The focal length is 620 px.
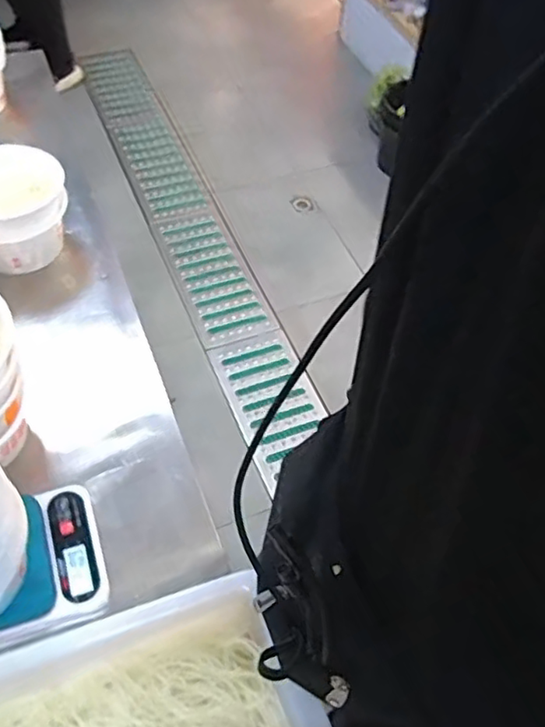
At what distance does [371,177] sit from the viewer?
2.266 m

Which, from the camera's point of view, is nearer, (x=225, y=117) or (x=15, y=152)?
(x=15, y=152)

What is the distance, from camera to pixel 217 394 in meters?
1.741

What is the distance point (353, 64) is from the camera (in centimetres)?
251.6

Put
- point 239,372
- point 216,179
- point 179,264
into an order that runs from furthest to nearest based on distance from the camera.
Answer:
1. point 216,179
2. point 179,264
3. point 239,372

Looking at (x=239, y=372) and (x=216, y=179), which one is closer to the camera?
(x=239, y=372)

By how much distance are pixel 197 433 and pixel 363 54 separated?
5.688 ft

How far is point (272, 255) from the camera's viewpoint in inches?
82.96

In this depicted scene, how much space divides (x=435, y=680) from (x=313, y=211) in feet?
6.394

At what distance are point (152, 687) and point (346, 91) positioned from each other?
236.4cm

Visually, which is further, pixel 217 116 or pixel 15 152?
pixel 217 116

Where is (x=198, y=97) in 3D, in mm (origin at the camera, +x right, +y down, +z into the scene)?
(-292, -1037, 2503)

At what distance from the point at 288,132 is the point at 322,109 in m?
0.162

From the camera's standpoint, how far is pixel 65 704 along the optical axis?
1.743 feet

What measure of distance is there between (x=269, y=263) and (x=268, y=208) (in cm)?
26.2

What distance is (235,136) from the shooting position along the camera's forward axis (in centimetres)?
241.4

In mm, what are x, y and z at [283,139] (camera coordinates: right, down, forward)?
(39, -834, 2391)

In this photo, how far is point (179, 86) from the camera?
8.397 feet

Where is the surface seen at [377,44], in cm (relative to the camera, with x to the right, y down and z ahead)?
(40.3, -123.2, 251.5)

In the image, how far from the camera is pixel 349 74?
2500 millimetres

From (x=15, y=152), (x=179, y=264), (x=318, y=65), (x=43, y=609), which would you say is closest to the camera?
(x=43, y=609)

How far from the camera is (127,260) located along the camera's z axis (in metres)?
2.044

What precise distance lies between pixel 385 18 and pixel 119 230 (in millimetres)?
1395
